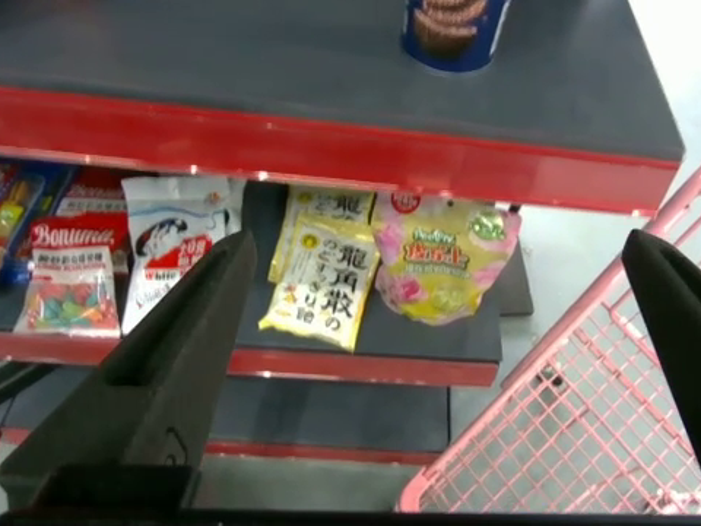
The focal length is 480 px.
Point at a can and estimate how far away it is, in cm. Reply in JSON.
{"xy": [451, 29], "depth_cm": 28.6}
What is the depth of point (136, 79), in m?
0.277
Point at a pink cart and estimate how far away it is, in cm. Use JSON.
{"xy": [574, 447], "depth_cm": 107.9}
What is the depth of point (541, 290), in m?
1.368
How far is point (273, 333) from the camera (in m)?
0.647
